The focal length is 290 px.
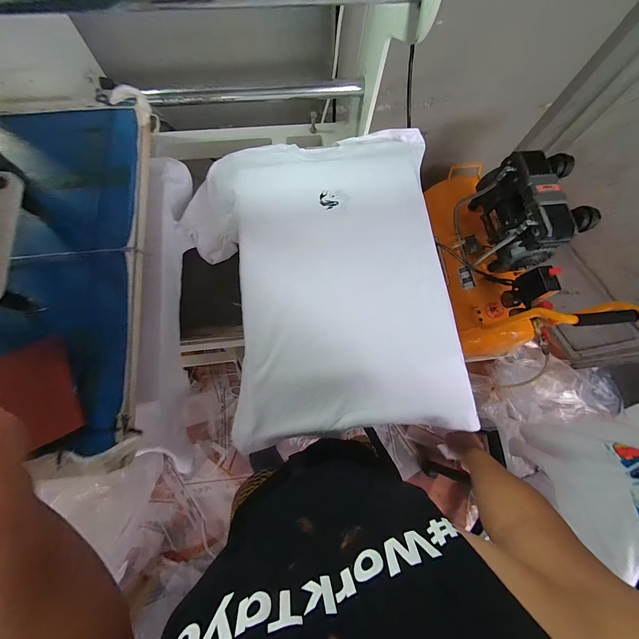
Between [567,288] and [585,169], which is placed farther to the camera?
[567,288]

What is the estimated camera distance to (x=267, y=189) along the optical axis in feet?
1.95

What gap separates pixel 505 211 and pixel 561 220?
0.447 feet

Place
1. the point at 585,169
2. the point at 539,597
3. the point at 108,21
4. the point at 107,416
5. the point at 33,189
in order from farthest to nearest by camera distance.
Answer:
the point at 585,169 > the point at 108,21 > the point at 33,189 > the point at 107,416 > the point at 539,597

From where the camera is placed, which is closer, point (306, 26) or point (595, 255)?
point (306, 26)

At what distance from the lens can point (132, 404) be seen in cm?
39.9

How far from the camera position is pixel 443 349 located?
55.0cm

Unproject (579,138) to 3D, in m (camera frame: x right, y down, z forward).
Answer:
(0.865, -0.603, 0.961)

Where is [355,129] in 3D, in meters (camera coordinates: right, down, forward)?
(0.091, -0.489, 0.736)

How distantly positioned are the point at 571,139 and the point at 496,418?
107.9cm

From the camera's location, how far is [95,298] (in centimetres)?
39.7

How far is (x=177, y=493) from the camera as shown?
1.19 meters

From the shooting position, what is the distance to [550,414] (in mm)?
1328

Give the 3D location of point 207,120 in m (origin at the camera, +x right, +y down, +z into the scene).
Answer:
(-0.321, -0.570, 0.813)

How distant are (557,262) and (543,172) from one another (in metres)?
0.58

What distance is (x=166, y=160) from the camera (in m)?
0.62

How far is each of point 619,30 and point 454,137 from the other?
0.50 m

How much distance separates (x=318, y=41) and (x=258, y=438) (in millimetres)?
941

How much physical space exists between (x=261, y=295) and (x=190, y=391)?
37.17 inches

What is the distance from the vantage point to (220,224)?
634mm

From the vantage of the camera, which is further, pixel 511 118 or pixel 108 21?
pixel 511 118

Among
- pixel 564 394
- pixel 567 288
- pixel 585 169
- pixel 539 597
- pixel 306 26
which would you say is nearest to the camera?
pixel 539 597

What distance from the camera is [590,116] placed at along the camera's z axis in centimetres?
90.6
